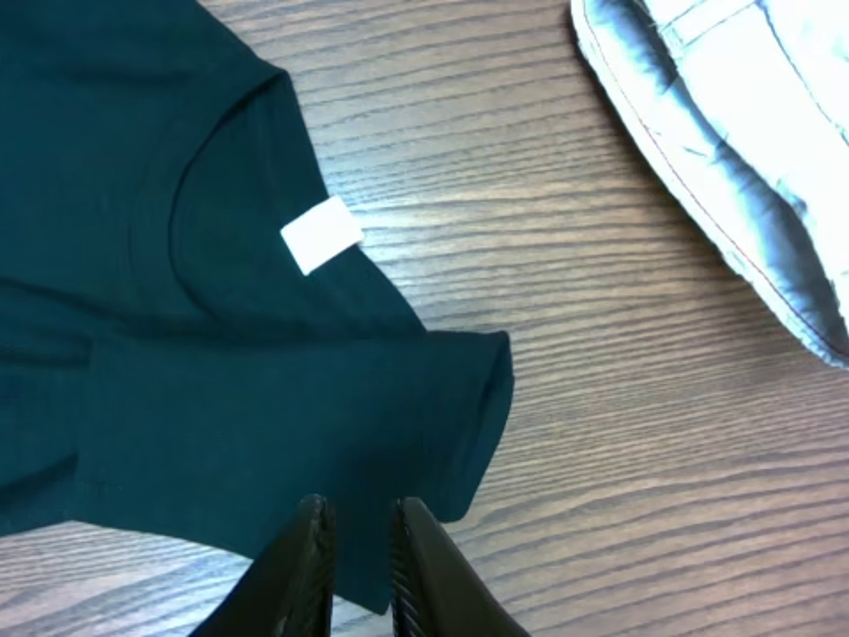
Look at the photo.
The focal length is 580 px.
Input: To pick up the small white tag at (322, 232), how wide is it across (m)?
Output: 0.036 m
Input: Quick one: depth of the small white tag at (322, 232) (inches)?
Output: 11.7 in
